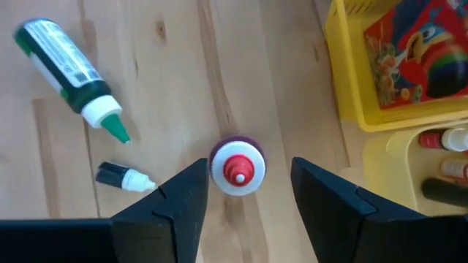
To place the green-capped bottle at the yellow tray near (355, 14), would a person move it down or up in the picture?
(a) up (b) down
(a) up
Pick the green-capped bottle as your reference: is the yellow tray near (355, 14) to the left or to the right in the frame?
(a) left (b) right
(b) right
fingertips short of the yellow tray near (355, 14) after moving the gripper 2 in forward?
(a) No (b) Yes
(b) Yes
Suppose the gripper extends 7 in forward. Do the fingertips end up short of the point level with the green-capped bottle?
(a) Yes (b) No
(b) No
